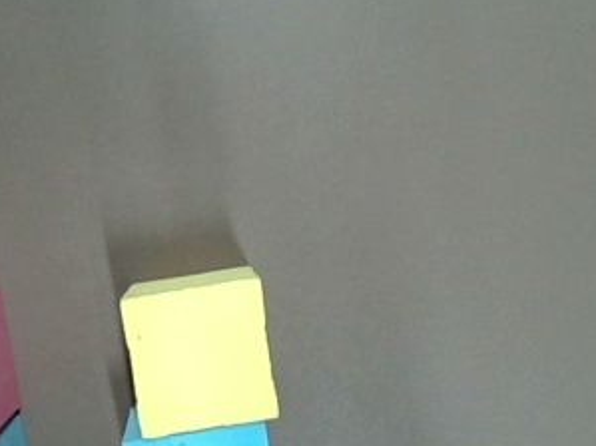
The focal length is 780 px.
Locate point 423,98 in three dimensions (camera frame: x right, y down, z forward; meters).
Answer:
(0.060, -0.060, 0.387)

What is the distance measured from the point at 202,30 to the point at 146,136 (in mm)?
57

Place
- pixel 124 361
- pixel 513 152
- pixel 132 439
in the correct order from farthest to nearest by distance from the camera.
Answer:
pixel 513 152 > pixel 124 361 > pixel 132 439

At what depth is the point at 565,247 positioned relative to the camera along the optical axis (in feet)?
1.304

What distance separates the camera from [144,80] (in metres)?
0.369

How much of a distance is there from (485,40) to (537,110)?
0.043 meters

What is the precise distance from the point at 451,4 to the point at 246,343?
0.196 meters

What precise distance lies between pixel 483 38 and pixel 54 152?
0.215 meters

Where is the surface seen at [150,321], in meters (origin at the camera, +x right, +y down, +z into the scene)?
(-0.060, 0.040, 0.308)

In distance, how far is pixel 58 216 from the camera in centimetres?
36.4

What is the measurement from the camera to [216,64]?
14.70 inches

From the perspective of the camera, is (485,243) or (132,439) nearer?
(132,439)

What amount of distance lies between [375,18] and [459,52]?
1.74 inches

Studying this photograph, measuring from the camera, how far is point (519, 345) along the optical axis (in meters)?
0.395

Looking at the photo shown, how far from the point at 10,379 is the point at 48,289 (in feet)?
0.152

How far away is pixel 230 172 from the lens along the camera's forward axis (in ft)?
1.230

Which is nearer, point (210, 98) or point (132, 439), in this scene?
point (132, 439)

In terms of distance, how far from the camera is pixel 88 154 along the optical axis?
0.366 metres

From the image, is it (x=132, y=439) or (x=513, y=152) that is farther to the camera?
(x=513, y=152)

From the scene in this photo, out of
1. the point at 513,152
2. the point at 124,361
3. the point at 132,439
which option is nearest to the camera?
the point at 132,439

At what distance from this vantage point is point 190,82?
372 mm

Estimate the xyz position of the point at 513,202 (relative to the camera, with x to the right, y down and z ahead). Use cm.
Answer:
(10.4, -1.0, 39.4)

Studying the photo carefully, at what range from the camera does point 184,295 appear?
1.017ft
